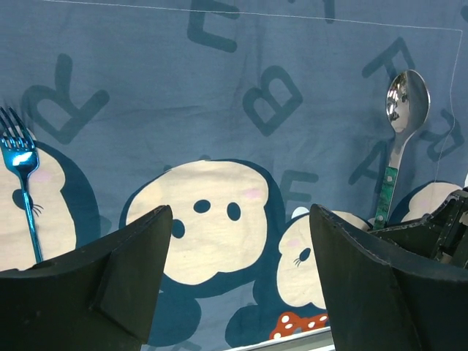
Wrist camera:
### How far would the fingers have to move in a straight line to touch the spoon at [398, 99]? Use centimeters. Use a full sentence.
The distance separating the spoon at [398, 99] from the fingertips is 24.8 cm.

### Do I correct left or right to get aligned with the blue fork at [20, 164]? Use a full sentence.
The side of the gripper that the blue fork at [20, 164] is on is the left.

### How far does the hand need to go straight ahead to be even with the blue fork at [20, 164]? Use centimeters. Use a full sentence.
Measured along the approach axis, the fingertips are short of the blue fork at [20, 164] by 7.0 cm.

